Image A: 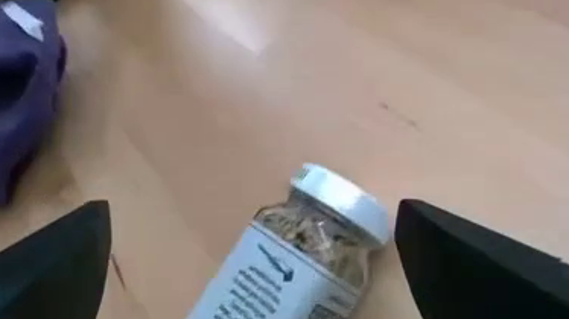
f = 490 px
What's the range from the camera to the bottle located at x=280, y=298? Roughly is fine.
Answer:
approximately 19 cm
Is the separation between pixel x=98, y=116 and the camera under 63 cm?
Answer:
yes
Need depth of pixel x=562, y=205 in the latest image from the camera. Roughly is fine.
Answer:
approximately 21 cm
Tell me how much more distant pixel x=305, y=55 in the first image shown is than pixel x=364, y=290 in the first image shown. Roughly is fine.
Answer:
approximately 7 cm
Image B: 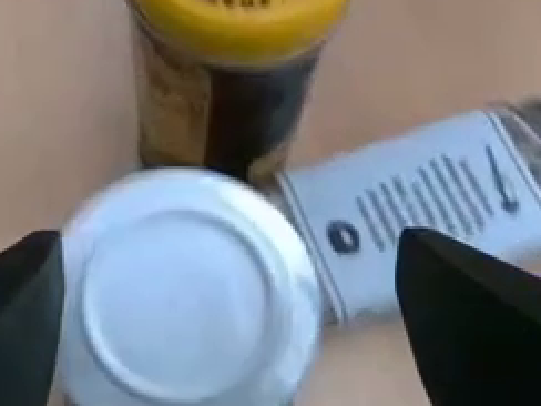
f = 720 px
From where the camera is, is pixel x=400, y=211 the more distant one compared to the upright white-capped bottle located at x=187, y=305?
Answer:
yes
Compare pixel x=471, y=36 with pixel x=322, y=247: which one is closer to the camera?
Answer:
pixel x=322, y=247
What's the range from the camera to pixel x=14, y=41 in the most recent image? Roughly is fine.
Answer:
approximately 25 cm
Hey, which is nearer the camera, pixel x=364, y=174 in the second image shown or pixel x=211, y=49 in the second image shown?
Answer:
pixel x=211, y=49 in the second image shown
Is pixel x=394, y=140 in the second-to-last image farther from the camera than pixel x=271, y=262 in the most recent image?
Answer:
yes
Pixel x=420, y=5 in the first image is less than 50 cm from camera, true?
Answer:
yes
